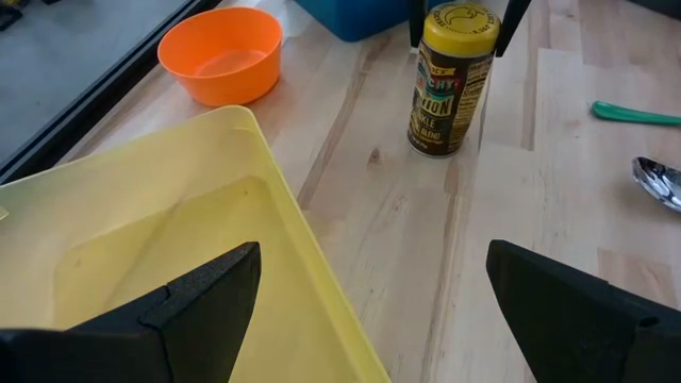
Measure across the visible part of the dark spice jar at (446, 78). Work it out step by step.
Real span ≈ 4.5 cm
Edge pixels: (418, 71), (482, 87)
Span in the image = sqrt((482 - 418)^2 + (87 - 71)^2) = 66 px
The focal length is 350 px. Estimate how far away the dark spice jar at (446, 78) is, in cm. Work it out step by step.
Distance = focal length * real span / span in the image = 350 * 4.5 / 66 = 23.9 cm
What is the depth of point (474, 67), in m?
0.218
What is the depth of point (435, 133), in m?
0.269
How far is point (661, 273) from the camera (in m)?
0.224
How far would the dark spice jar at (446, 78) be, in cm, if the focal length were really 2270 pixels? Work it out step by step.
Distance = focal length * real span / span in the image = 2270 * 4.5 / 66 = 154.8 cm
